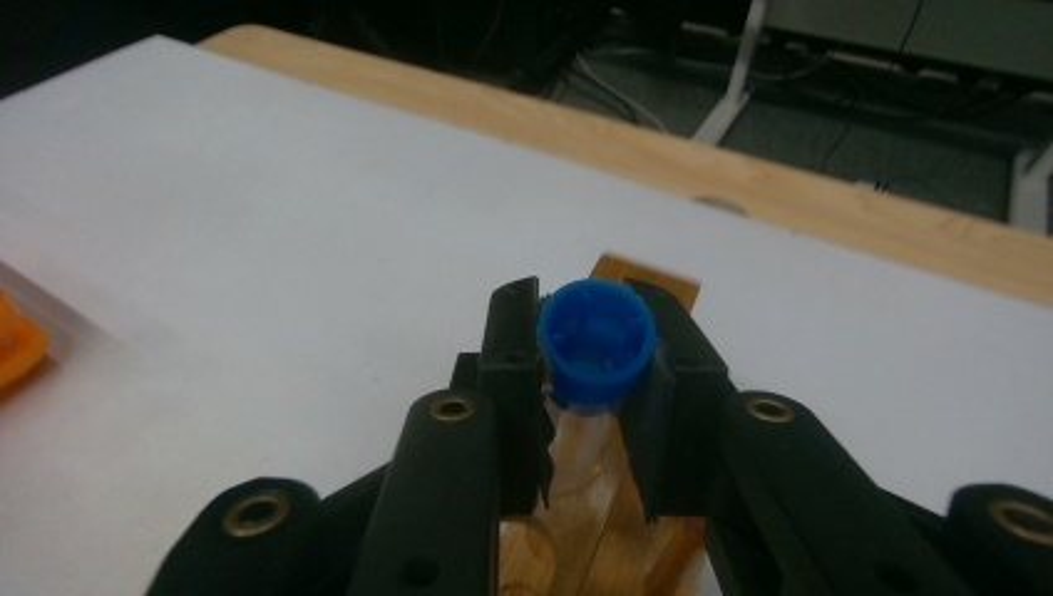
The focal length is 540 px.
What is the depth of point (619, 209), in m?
0.34
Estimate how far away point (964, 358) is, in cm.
26.0
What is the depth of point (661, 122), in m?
1.56
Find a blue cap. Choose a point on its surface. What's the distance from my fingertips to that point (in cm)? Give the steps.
Where the fingertips would meet: pixel (568, 329), depth ≈ 11.2 cm
Blue cap: pixel (597, 336), depth ≈ 8.9 cm
Ahead = object depth - fingertip depth = 8.9 - 11.2 = -2.3 cm
Right of the fingertips ≈ 0.3 cm
Down from the fingertips ≈ 0.0 cm
Total distance = √(ahead² + right² + down²) = √((-2.3)² + 0.3² + 0.0²) = 2.3 cm
